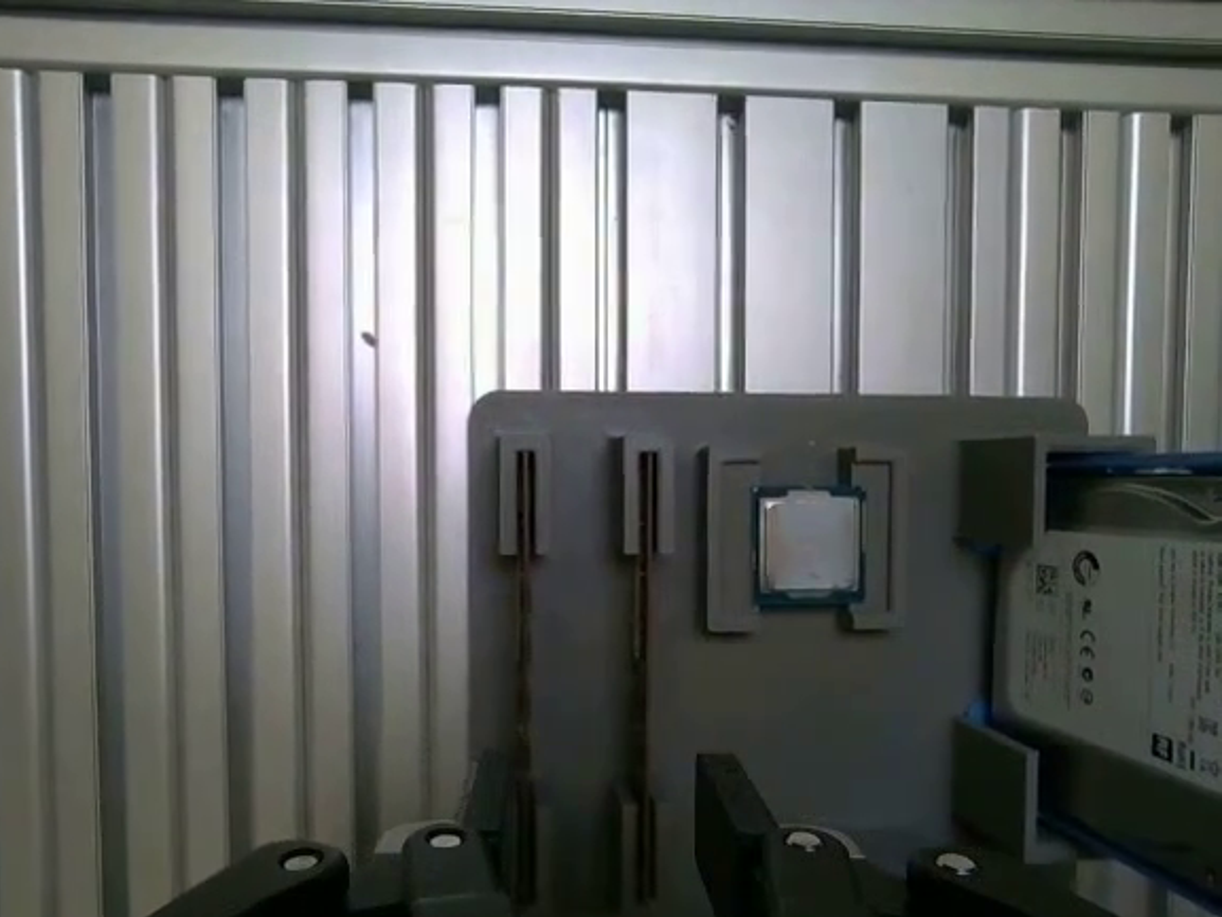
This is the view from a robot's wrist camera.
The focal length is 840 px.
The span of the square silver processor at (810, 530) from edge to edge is 3 cm.
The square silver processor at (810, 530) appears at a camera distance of 26 cm.
